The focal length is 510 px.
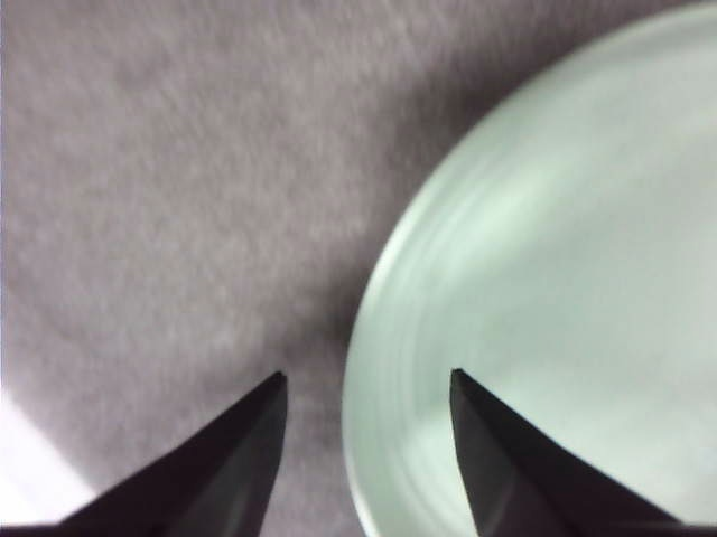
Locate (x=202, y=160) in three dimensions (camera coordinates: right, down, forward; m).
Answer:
(-0.043, -0.028, 0.131)

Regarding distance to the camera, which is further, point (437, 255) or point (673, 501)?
point (673, 501)

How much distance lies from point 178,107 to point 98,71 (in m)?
0.020

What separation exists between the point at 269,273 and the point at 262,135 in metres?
0.037

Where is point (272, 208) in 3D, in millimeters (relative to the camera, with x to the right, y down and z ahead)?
(-26, -16, 136)

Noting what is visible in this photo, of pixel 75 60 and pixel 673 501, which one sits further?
pixel 673 501

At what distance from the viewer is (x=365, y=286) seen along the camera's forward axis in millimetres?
145

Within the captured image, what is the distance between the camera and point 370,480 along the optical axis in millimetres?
139

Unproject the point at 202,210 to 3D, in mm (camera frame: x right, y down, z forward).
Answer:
(-44, -15, 134)

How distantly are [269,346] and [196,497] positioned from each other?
0.245ft

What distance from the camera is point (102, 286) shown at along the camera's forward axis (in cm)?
13.6

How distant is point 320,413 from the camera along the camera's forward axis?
0.507 feet

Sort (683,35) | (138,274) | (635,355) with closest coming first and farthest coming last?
(683,35) → (138,274) → (635,355)

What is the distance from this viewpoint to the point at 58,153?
0.126m

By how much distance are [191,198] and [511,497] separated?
4.03 inches

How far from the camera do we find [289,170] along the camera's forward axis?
0.440 feet

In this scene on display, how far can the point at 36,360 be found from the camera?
13.9 centimetres

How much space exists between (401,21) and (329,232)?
56 mm

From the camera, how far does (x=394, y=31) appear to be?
12.8 centimetres

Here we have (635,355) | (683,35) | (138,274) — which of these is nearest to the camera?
(683,35)

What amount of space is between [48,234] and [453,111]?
11.0 cm

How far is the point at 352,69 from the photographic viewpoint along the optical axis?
0.129 meters
